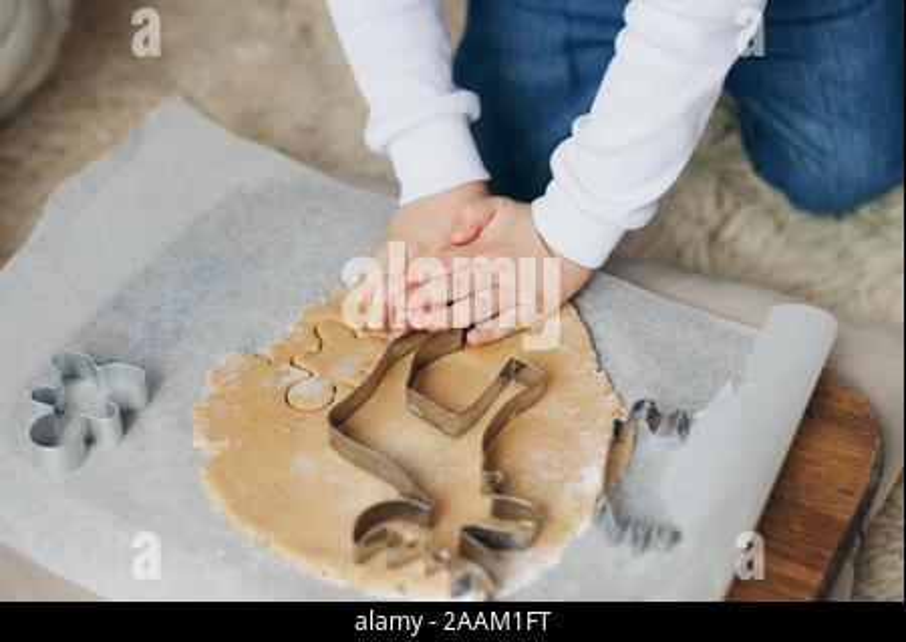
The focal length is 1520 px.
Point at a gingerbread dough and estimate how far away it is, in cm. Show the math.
Position in the image: (331, 490)
Edges: (198, 445), (609, 445)
Span in pixels = 609 - 198 = 411 px
True span ≈ 25.5 cm
Distance from the camera = focal length * true span / span in pixels = 1520 * 25.5 / 411 = 94.3 cm
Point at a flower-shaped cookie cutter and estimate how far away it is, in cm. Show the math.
Position in the image: (89, 423)
Edges: (33, 457), (135, 367)
Span in pixels = sqrt((135 - 33)^2 + (457 - 367)^2) = 136 px
True span ≈ 8.6 cm
Distance from the camera = focal length * true span / span in pixels = 1520 * 8.6 / 136 = 96.1 cm
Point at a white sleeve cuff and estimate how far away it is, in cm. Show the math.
Position in the image: (574, 230)
Edges: (534, 202), (609, 254)
Span in pixels = sqrt((609 - 534)^2 + (254 - 202)^2) = 91 px
True span ≈ 6.1 cm
Distance from the camera = focal length * true span / span in pixels = 1520 * 6.1 / 91 = 101.9 cm
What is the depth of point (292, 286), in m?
1.067
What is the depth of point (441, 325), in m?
1.002
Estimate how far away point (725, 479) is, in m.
0.919
